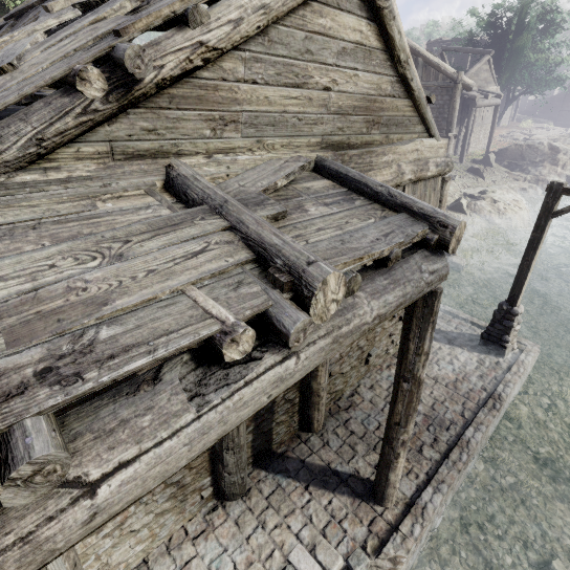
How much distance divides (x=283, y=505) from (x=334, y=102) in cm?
689

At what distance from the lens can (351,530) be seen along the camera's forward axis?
234 inches

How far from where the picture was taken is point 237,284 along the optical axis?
250cm

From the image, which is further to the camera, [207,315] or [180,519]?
[180,519]

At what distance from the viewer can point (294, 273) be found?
2.53m

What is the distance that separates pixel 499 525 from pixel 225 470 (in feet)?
19.2

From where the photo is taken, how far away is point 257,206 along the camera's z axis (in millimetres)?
3253

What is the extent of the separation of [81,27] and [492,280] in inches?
649

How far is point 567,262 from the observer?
16.6 m

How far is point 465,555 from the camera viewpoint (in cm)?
658

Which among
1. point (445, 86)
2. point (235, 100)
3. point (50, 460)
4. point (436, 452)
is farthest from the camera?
point (445, 86)

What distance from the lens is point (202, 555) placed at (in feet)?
18.5

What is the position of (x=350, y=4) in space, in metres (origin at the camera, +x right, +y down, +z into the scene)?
(0.84, -3.59, 4.10)

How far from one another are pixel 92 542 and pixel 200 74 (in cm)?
605

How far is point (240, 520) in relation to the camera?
6.08 m

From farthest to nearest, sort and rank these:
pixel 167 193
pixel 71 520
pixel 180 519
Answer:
pixel 180 519 > pixel 167 193 > pixel 71 520

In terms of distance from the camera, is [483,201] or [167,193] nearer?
[167,193]

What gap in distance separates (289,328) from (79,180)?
2374 mm

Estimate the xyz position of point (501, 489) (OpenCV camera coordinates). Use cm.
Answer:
(489, 460, 760)

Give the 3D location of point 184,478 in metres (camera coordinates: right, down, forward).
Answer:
(-1.60, 3.09, 5.60)

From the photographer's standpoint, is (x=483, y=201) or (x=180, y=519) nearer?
(x=180, y=519)

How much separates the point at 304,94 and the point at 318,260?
296cm

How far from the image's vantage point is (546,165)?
85.5 ft
